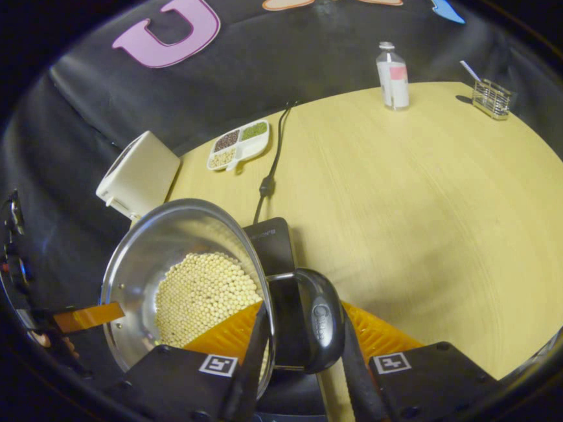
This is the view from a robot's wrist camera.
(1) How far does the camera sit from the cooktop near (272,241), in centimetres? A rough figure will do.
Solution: About 23 centimetres
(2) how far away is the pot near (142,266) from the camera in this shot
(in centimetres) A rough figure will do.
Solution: About 24 centimetres
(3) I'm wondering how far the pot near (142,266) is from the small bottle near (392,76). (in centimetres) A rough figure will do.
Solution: About 57 centimetres
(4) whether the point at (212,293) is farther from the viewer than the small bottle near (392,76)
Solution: No
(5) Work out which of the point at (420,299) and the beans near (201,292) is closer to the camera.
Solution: The point at (420,299)
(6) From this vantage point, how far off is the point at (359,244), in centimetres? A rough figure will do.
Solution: About 24 centimetres
